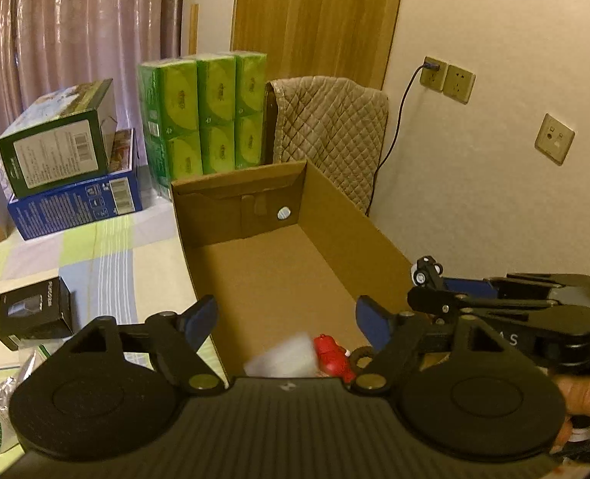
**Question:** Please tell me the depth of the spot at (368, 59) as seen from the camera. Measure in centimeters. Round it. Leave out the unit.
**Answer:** 71

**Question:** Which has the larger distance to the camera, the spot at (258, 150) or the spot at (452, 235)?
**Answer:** spot at (452, 235)

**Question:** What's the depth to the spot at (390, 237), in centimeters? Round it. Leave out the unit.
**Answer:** 99

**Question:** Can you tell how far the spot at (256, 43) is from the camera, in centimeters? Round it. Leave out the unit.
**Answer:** 54

